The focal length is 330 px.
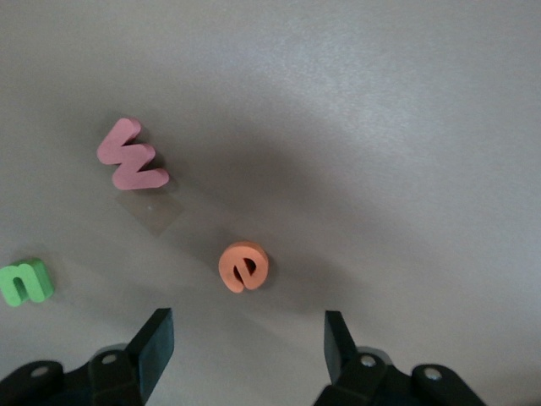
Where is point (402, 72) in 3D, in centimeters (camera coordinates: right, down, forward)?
(6.0, -6.1, 15.0)

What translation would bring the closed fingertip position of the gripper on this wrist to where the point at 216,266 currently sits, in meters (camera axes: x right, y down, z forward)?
(-0.020, -0.026, 0.015)

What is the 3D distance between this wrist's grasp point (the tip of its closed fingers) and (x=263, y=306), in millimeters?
21

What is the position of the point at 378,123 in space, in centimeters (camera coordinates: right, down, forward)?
(5.1, -3.9, 15.7)

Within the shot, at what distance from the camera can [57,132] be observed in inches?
6.47

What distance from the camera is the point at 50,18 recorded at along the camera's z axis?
151 mm

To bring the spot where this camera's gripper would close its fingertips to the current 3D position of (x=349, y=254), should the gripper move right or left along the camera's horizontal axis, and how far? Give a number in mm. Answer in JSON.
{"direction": "right", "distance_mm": 52}

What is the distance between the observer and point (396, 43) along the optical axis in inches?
5.81

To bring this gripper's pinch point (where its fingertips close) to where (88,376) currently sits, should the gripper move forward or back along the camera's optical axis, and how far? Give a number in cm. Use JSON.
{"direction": "back", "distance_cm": 5.9}

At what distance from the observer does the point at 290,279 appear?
17.9 centimetres

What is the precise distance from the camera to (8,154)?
16.8 centimetres

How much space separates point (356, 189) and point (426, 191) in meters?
0.035

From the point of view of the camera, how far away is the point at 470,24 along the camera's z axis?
144mm

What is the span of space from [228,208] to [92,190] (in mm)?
73

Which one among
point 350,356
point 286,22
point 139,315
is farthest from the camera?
point 139,315

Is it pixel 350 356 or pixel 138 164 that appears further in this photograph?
pixel 138 164

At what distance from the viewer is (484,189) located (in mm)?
162

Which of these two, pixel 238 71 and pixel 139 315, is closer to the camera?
pixel 238 71

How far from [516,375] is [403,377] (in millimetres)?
131

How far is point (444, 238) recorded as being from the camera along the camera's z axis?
16.9 cm

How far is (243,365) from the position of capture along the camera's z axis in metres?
0.194

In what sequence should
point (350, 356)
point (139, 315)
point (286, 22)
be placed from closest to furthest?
point (350, 356)
point (286, 22)
point (139, 315)

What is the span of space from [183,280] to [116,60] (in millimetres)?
117

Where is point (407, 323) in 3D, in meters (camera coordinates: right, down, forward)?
(0.075, 0.067, 0.182)

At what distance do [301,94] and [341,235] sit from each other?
74mm

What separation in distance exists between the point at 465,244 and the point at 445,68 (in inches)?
3.48
